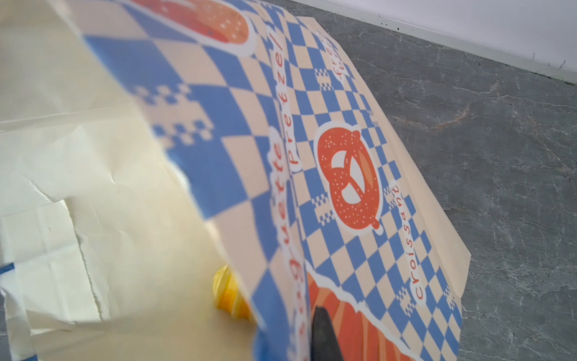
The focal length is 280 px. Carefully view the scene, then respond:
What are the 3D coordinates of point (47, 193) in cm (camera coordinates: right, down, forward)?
(-17.8, 0.8, 22.5)

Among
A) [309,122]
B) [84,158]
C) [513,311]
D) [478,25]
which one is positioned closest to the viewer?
[309,122]

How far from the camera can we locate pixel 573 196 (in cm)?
36.9

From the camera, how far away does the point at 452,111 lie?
410 mm

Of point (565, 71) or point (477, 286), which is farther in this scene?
point (565, 71)

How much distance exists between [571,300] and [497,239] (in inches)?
4.13

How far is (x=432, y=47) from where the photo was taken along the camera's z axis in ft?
1.451

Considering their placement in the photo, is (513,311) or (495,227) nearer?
(513,311)

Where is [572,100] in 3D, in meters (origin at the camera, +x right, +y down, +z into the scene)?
(0.448, -0.118, 0.407)

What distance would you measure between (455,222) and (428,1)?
0.330 metres

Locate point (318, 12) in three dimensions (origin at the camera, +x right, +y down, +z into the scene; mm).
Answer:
(54, -270, 469)

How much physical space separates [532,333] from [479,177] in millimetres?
185

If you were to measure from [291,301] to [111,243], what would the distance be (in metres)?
0.227

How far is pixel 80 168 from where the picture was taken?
22.6 cm

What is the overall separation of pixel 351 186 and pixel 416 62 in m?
0.378

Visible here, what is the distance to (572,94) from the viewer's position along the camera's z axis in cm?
41.0

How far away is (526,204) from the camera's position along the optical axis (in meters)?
0.368

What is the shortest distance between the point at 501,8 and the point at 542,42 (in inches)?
3.82

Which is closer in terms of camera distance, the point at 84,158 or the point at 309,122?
the point at 309,122

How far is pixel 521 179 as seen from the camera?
1.239ft

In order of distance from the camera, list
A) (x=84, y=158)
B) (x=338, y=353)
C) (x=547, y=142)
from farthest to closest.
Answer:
(x=547, y=142) > (x=84, y=158) > (x=338, y=353)

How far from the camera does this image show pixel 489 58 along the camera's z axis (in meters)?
0.441

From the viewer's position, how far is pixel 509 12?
1.309 ft
